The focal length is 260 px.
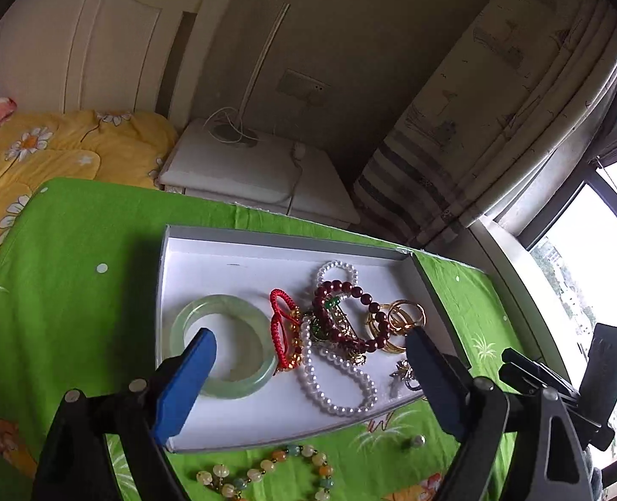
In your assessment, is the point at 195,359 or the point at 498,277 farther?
the point at 498,277

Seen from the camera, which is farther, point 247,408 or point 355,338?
point 355,338

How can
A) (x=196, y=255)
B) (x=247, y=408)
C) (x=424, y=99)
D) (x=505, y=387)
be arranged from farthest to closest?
(x=424, y=99) > (x=505, y=387) > (x=196, y=255) > (x=247, y=408)

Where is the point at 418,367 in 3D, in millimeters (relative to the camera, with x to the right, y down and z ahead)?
(44, 47, 92)

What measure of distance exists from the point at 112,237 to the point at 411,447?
331 millimetres

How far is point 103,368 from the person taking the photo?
0.124 metres

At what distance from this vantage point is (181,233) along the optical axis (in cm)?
20.3

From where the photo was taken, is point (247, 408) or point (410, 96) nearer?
point (247, 408)

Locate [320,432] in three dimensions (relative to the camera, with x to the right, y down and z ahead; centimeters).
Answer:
(0.7, 11.3, 13.6)

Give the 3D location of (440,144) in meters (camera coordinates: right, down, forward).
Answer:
(0.375, -0.308, 0.644)

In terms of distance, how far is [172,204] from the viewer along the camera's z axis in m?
0.252

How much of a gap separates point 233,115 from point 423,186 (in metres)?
0.631

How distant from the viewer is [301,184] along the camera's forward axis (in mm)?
694

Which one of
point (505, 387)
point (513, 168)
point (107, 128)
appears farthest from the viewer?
point (107, 128)

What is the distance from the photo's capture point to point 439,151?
2.151 feet

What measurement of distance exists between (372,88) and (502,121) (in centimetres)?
48.2

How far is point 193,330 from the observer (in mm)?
175

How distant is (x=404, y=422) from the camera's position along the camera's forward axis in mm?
189

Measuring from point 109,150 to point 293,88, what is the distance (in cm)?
60.1

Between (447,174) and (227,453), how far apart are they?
2.587 ft

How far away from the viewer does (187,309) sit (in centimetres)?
16.5

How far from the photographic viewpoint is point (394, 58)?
2.315 ft

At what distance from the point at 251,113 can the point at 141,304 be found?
807 millimetres
